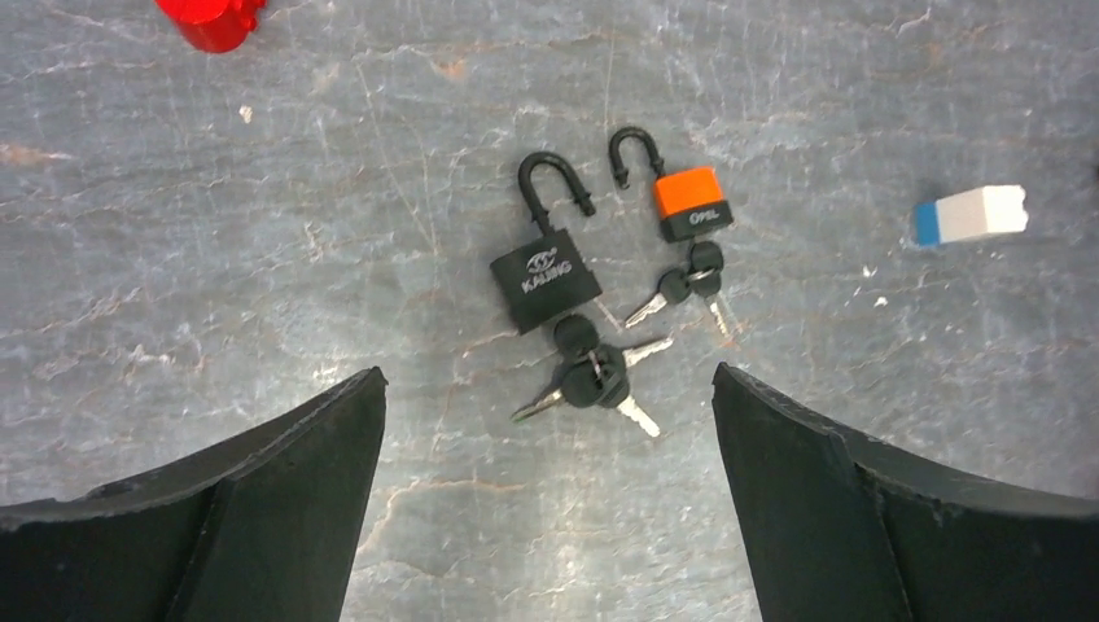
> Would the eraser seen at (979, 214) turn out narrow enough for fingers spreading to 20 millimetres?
no
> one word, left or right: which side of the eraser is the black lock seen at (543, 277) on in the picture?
left
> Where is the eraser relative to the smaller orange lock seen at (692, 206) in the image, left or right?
right
